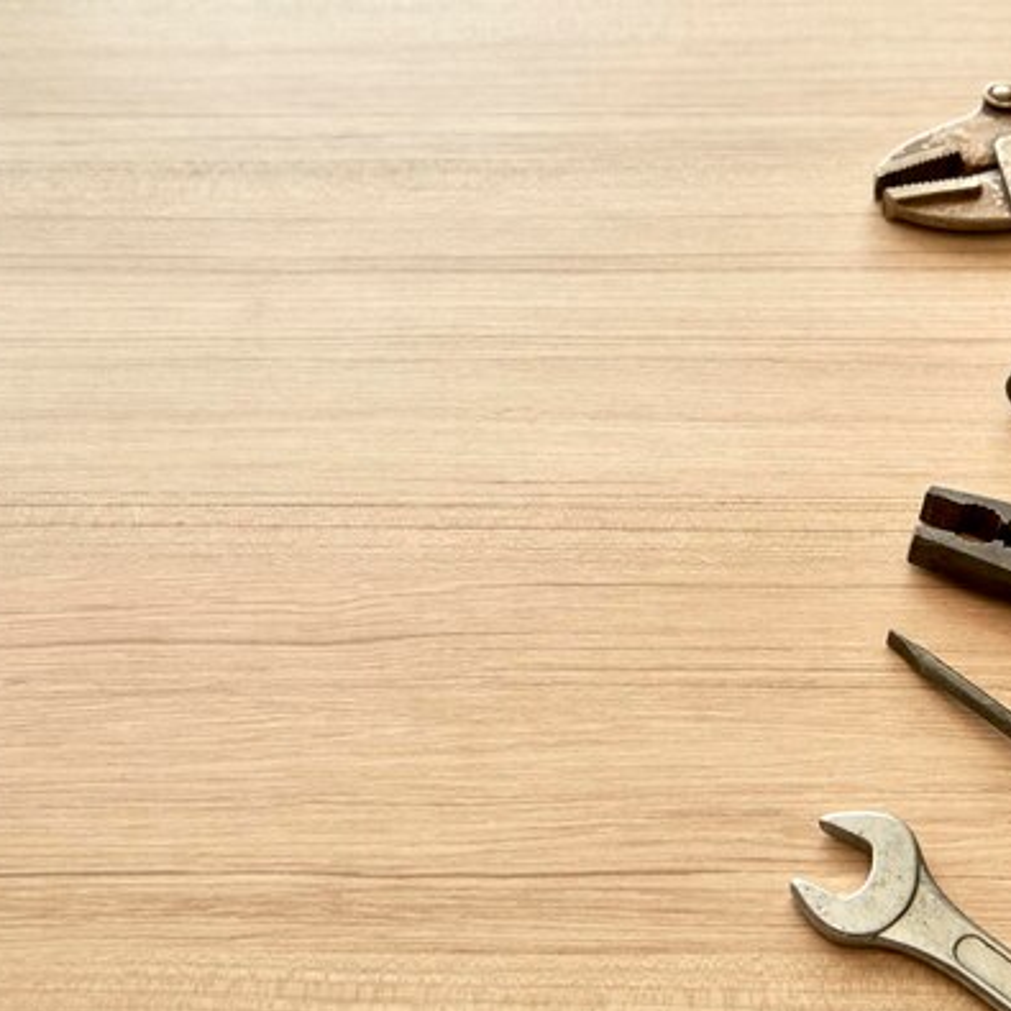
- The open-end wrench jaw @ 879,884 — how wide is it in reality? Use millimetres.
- Approximately 38 mm
